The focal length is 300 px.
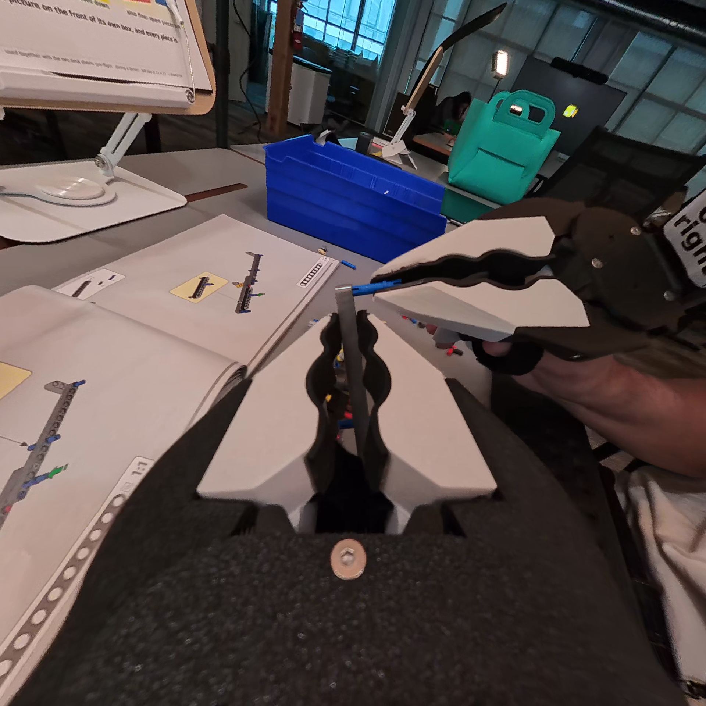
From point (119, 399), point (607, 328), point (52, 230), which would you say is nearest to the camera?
point (607, 328)

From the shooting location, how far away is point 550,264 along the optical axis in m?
0.167

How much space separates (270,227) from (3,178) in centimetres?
30.7

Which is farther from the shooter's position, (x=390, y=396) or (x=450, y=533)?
(x=390, y=396)

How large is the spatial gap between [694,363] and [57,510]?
3.712m

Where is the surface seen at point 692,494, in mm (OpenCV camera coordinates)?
(334, 139, 292)

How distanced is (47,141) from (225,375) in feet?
8.550

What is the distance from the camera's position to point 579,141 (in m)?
4.573

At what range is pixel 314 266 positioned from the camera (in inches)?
16.51

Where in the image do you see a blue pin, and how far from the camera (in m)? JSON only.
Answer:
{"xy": [373, 286], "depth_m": 0.135}

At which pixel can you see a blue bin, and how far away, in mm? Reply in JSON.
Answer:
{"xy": [351, 198], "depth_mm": 432}

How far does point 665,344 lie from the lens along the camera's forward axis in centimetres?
259.6

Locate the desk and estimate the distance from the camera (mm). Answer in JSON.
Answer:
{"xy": [228, 172], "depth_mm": 592}

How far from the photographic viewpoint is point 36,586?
0.451 ft

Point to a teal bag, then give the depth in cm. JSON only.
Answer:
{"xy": [499, 149], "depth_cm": 106.3}

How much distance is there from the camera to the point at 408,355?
107mm

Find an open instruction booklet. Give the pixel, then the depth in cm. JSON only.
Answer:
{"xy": [172, 305], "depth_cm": 28.7}

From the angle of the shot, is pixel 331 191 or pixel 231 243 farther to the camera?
pixel 331 191

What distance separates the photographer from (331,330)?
123 millimetres

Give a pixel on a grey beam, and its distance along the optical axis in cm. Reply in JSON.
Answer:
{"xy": [353, 366], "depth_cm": 14.0}

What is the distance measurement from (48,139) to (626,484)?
2.911 metres

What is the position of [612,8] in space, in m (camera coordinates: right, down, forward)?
(3.580, -4.757, 4.087)

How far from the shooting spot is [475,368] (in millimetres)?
360
